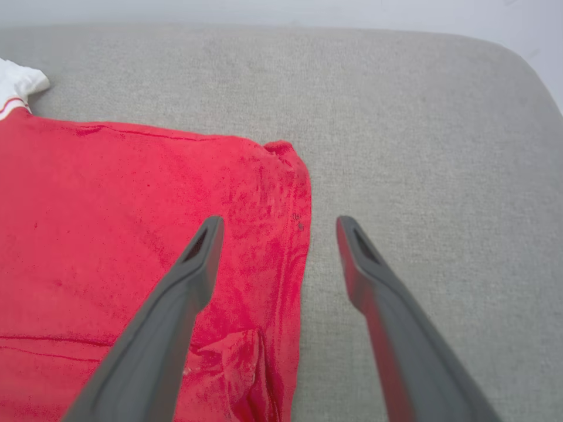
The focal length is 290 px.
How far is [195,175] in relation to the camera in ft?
0.76

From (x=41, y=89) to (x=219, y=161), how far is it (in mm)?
234

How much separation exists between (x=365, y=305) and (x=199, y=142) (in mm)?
208

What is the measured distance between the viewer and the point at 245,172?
0.23 metres

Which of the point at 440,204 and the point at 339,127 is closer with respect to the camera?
the point at 440,204

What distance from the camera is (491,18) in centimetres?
48.2

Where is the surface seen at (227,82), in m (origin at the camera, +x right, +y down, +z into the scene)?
(-0.057, -0.135, 0.298)

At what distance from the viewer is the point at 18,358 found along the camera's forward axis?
18.4 cm

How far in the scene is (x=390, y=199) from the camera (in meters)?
0.23

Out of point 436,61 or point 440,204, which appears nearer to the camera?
point 440,204

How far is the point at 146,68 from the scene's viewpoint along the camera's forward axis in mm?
314

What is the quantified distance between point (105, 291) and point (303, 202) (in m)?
0.16

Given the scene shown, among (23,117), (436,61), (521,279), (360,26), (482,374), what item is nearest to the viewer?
(482,374)

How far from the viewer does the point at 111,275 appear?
205 mm

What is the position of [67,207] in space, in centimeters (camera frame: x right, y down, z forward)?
(-17.4, -0.3, 22.7)

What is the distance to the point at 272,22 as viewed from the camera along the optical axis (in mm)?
513

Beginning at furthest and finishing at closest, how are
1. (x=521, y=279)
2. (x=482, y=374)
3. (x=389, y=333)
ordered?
(x=521, y=279), (x=482, y=374), (x=389, y=333)

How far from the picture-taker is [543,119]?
0.957ft

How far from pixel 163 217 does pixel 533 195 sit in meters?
0.31

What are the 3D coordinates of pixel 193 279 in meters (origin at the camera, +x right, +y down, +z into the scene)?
(-0.025, 0.019, 0.080)

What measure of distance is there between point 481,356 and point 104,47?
486 mm

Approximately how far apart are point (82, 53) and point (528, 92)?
0.52m

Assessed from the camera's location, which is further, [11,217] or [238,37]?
[238,37]
